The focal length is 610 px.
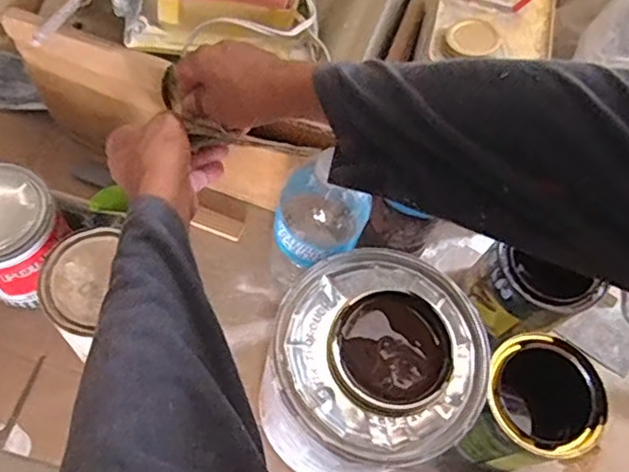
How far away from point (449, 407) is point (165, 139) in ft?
0.956

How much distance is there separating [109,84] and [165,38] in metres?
0.073

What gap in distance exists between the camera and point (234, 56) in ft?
1.643

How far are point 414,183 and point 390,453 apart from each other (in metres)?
0.188

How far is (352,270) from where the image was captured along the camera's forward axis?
0.490 m

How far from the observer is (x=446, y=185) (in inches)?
15.63

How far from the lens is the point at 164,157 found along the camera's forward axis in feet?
1.459

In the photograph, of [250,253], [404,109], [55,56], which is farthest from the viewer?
[250,253]

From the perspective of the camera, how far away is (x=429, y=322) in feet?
1.552

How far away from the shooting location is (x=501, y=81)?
35.4 cm

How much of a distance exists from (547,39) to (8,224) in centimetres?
52.3

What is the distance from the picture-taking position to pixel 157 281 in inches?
14.62

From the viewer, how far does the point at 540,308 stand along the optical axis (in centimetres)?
58.3

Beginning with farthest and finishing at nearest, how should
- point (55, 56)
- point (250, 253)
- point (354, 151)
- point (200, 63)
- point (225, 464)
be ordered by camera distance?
point (250, 253) → point (55, 56) → point (200, 63) → point (354, 151) → point (225, 464)

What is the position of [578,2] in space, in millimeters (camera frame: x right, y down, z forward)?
(340, -303, 809)

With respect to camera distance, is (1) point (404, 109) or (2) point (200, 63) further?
(2) point (200, 63)

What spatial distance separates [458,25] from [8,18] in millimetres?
431

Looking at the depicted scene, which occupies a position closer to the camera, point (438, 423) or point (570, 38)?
point (438, 423)

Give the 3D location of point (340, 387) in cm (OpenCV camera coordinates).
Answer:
(1.8, 11.1, 44.8)

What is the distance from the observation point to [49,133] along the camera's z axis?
29.95 inches

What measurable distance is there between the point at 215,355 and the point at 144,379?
5.5 cm

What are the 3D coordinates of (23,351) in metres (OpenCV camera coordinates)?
(-0.306, 0.121, 0.622)

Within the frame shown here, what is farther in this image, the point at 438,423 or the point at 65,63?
the point at 65,63
